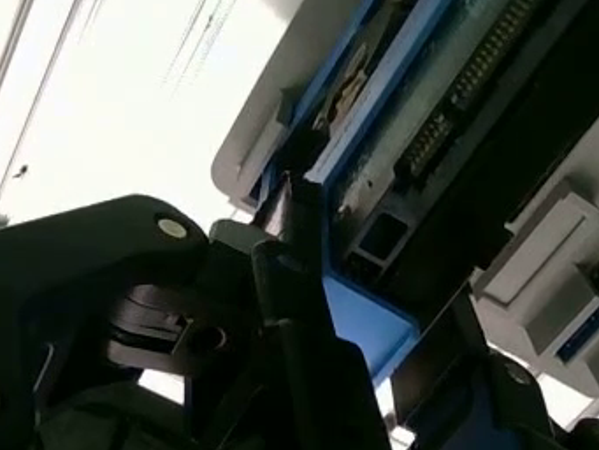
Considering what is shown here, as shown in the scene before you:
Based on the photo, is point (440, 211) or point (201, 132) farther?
point (201, 132)

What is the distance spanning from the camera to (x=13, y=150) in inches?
11.22

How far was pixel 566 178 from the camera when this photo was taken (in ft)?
0.88

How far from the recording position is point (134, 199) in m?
0.11

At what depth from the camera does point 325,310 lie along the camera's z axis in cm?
10.1

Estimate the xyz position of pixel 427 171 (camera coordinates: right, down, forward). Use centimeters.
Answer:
(2.2, -0.9, 12.1)

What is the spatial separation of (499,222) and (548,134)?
0.055 ft

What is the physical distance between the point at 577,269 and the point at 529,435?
0.20m

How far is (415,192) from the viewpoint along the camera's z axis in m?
0.12

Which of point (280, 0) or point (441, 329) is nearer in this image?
point (441, 329)

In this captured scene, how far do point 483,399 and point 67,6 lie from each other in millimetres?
218

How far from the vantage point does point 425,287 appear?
12.3 cm

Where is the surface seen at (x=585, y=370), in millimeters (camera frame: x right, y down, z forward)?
(127, 64, 300)

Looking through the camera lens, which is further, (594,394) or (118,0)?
(594,394)

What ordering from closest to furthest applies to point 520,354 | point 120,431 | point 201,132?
point 201,132 → point 520,354 → point 120,431

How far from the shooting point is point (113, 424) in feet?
4.37

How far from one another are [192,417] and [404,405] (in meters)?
0.04

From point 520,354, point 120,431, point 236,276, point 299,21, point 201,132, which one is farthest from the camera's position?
point 120,431

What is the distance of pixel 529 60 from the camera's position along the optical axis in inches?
4.39

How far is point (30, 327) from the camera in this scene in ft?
0.27

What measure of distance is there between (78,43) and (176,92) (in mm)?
39

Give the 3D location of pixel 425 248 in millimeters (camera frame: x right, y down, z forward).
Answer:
(22, 4, 122)

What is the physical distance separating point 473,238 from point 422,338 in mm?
25
